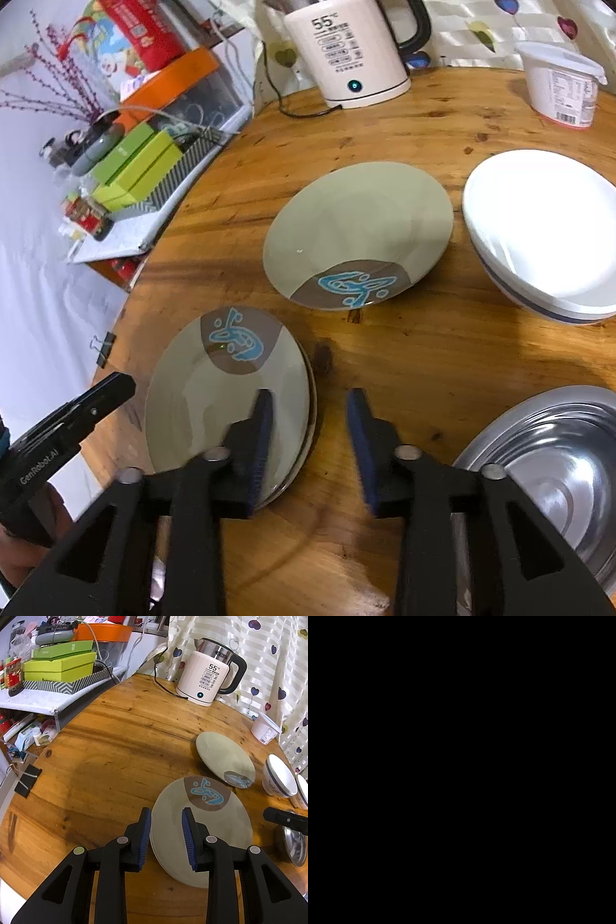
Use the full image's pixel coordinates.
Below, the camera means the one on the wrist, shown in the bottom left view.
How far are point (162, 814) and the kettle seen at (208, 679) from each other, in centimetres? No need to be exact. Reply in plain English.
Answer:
In the real scene, point (162, 814) and the kettle seen at (208, 679) are separated by 44 centimetres, point to point.
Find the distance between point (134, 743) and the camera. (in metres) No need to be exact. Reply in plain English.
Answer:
From the viewpoint of this photo, point (134, 743) is 0.25 metres away.
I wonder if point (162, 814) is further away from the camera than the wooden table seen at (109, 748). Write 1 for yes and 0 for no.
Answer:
0
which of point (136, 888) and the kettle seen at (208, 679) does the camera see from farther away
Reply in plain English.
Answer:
Between the kettle seen at (208, 679) and point (136, 888), the one that lies farther from the camera is the kettle seen at (208, 679).
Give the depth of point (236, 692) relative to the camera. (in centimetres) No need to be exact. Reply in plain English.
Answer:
The z-distance from the camera to point (236, 692) is 54 centimetres.
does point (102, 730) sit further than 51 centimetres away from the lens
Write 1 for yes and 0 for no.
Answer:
0
